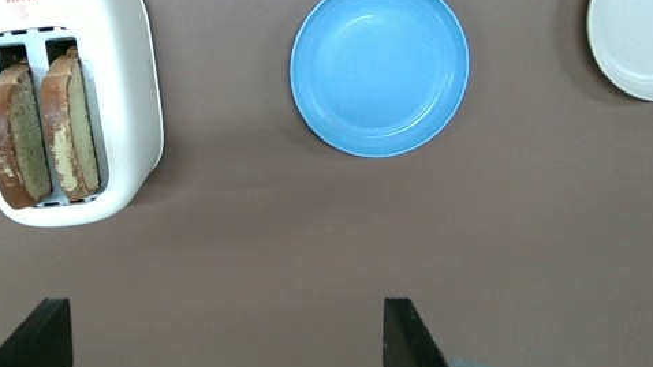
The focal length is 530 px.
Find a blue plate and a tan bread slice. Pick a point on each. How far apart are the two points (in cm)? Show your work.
Blue plate: pixel (381, 48), depth: about 59.4 cm
Tan bread slice: pixel (10, 116), depth: about 38.2 cm
Offset across the image: about 32.5 cm
Depth offset = 59.4 - 38.2 = 21.2 cm
Straight-line distance = sqrt(offset across the image^2 + depth offset^2) = sqrt(32.5^2 + 21.2^2) = 38.8 cm
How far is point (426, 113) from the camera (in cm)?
60.5
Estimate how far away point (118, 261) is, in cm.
63.2
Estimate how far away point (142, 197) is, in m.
0.619
